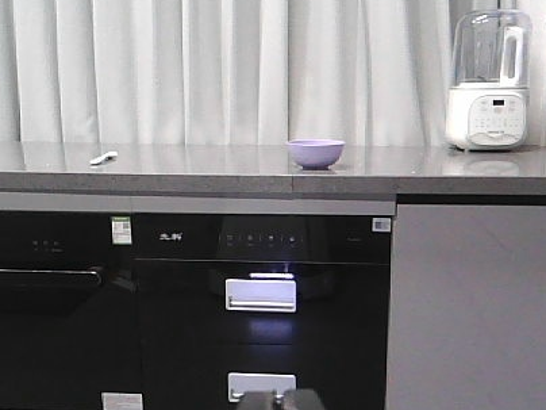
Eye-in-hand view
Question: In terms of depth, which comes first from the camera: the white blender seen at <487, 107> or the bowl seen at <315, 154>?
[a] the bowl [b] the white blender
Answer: a

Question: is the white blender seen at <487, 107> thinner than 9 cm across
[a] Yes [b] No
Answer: b

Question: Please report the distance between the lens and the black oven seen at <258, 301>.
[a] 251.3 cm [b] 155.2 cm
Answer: b

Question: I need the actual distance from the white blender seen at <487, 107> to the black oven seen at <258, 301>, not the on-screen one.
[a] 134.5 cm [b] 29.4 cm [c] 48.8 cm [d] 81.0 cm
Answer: d

